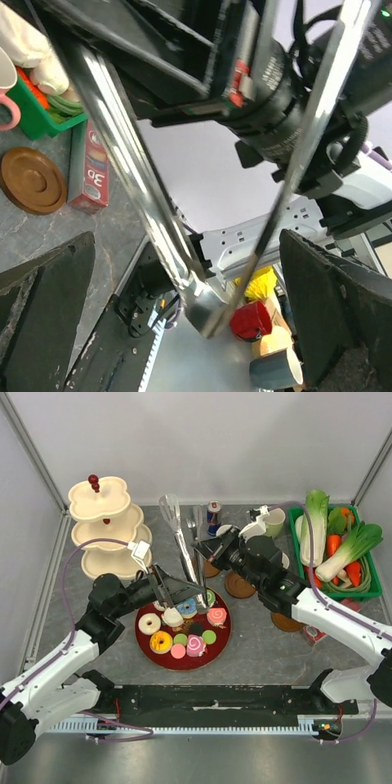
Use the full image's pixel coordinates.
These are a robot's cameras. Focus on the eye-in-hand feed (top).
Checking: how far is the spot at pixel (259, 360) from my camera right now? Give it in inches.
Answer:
Somewhere near 31.3 inches.
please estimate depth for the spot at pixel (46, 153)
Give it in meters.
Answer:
0.531 meters.
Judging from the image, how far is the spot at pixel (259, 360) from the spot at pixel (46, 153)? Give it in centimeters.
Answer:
Estimated: 68.6 centimeters.
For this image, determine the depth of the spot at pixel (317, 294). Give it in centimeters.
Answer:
Somewhere near 10.6 centimeters.
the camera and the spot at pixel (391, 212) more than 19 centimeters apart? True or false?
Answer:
True.
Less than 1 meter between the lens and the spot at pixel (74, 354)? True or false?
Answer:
True.
